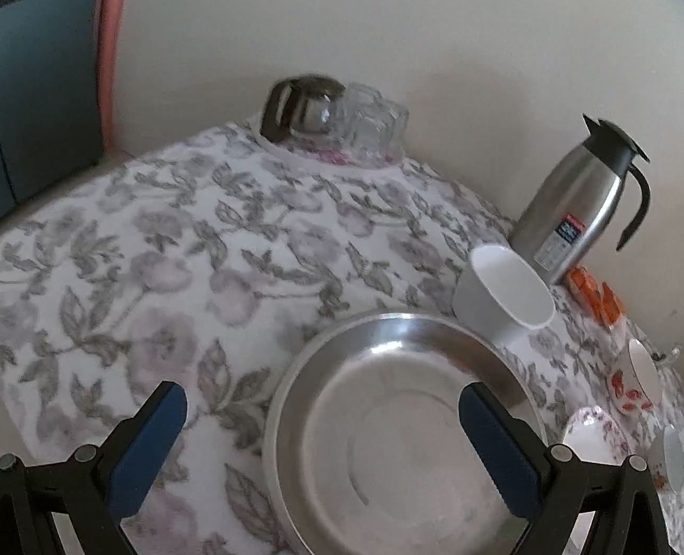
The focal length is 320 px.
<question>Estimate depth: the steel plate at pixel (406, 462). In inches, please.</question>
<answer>Approximately 8in</answer>
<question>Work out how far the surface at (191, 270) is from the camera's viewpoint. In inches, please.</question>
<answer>Approximately 11in</answer>
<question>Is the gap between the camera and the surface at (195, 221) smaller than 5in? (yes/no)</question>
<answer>No</answer>
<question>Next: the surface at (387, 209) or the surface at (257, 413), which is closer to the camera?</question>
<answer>The surface at (257, 413)</answer>
